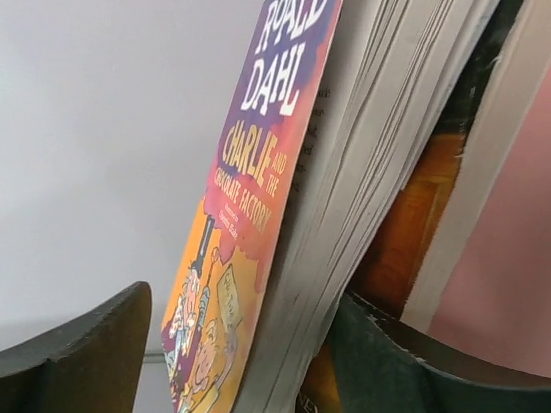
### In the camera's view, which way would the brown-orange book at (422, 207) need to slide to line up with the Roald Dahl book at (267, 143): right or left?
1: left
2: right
1: left

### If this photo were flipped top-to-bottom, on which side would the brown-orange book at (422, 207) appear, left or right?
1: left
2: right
2: right

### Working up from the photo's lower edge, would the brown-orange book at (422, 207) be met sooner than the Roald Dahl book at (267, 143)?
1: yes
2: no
1: yes

